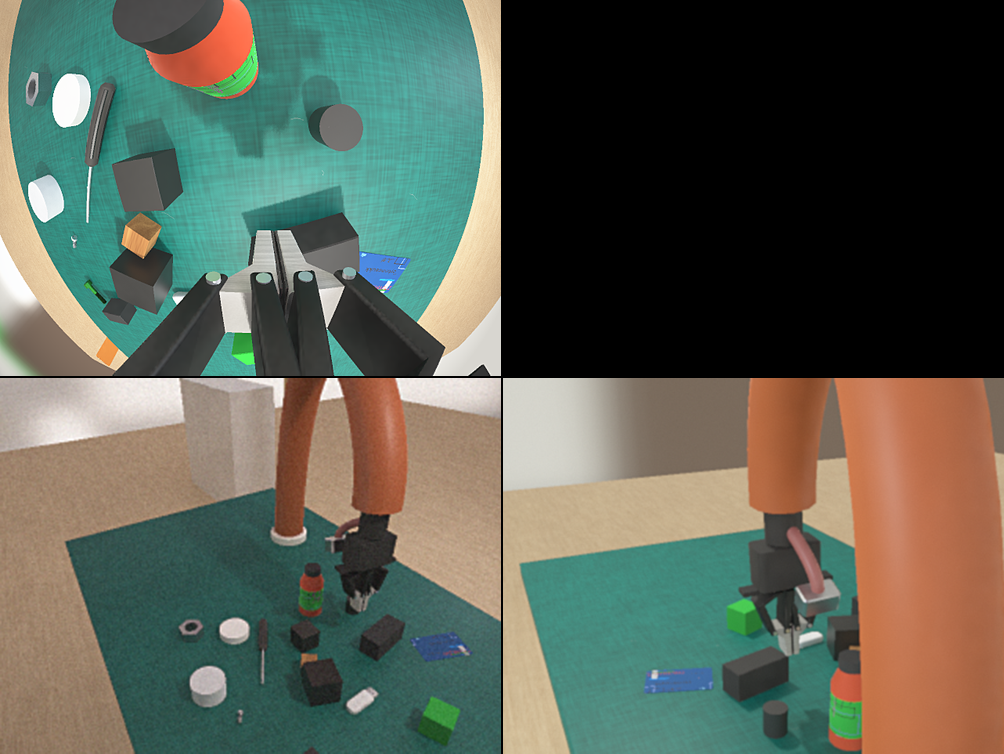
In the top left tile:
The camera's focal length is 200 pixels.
The card at (381, 269) has a depth from the camera of 6.8 inches.
Of the bottle at (193, 41) and the block at (325, 244), the lower depth value goes to the bottle.
The camera sees the cube at (143, 278) at a depth of 5.7 inches.
The distance from the cap at (337, 127) to the cube at (143, 278) is 7.2 inches.
The image puts the surface at (198, 169) at a depth of 6.0 inches.
The direct distance between the bottle at (193, 41) and the surface at (60, 154) works out to 9.0 inches.
Looking through the camera, the screwdriver at (97, 131) is about 5.2 inches away.
The straight-line distance between the block at (325, 244) and the card at (381, 269) is 4.4 inches.
